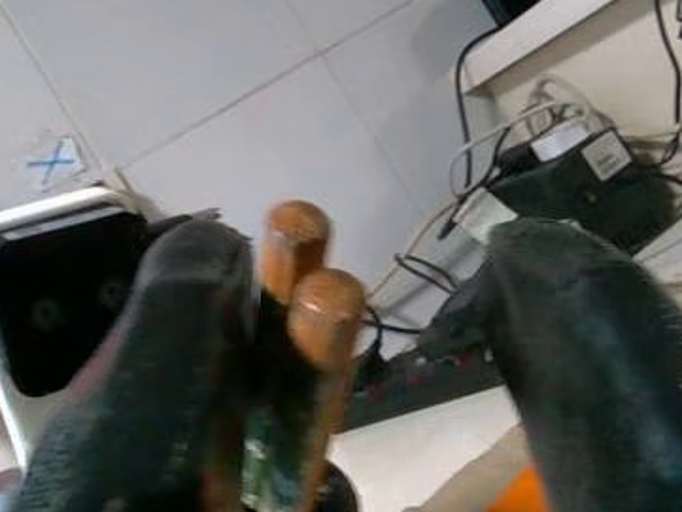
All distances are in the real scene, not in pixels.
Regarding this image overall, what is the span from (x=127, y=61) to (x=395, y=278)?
39.1 centimetres

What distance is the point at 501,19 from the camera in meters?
0.847

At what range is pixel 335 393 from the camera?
0.317 ft

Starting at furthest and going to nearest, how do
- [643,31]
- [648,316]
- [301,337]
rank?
[643,31], [301,337], [648,316]

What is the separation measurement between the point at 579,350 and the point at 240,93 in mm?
821

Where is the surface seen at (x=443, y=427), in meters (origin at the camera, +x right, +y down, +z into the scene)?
(0.079, 0.134, 0.616)

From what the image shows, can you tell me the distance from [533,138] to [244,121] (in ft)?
1.055

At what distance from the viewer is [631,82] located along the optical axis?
2.329 ft

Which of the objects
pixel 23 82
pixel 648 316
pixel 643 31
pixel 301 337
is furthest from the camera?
pixel 23 82

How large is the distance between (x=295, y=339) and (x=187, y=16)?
82.6 centimetres

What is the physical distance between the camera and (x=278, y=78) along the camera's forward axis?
0.868m

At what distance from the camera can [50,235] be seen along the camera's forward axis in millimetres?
191

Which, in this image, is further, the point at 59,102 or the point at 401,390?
the point at 59,102

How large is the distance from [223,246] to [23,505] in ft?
0.128

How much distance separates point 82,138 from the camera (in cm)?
82.2

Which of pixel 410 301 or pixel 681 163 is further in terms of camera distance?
pixel 410 301

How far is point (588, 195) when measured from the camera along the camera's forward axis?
690 mm

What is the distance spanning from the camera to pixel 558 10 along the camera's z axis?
716mm

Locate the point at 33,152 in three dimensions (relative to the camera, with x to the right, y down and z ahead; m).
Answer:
(-0.338, -0.114, 0.813)

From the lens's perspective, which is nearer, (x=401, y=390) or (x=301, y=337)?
(x=301, y=337)

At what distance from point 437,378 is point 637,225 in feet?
0.758

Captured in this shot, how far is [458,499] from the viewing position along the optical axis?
476 millimetres

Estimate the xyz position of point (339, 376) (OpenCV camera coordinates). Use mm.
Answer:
(0, 15, 95)
